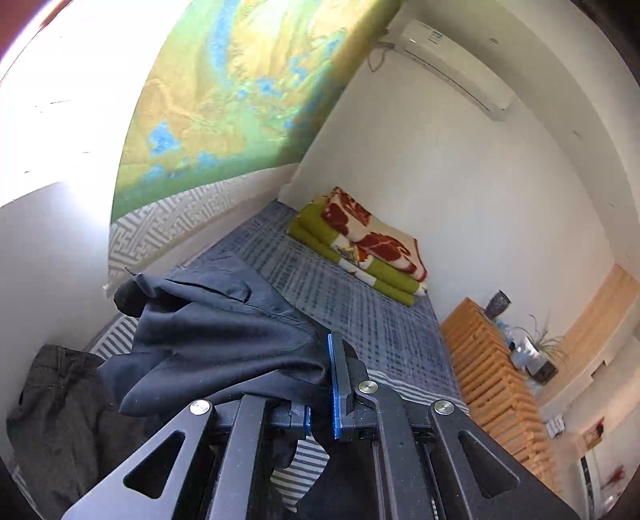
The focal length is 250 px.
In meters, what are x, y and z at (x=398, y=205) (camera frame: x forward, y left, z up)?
(1.629, -0.543, 0.470)

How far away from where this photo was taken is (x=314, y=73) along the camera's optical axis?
69.8cm

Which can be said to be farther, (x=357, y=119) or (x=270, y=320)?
(x=357, y=119)

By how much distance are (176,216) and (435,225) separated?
5.442 feet

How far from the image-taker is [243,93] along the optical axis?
43.3 centimetres

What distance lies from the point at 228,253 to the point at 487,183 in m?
1.780

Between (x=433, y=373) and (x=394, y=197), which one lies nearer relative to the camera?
(x=433, y=373)

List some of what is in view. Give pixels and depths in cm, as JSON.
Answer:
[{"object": "wooden slatted cabinet", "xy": [496, 384], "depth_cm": 85.5}]

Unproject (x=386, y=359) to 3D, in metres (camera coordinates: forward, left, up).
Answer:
(0.993, -0.282, -0.376)

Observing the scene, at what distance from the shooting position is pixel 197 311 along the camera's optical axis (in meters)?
0.102

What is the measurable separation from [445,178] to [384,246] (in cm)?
74.8

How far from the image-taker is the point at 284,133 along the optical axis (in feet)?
2.924

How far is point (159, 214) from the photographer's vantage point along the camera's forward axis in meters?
0.427

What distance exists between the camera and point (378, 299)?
1356mm

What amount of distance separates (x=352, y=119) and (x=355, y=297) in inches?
44.86

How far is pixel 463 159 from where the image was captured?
140.2 cm

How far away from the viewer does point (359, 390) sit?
77 mm

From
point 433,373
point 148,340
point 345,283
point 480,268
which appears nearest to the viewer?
point 148,340
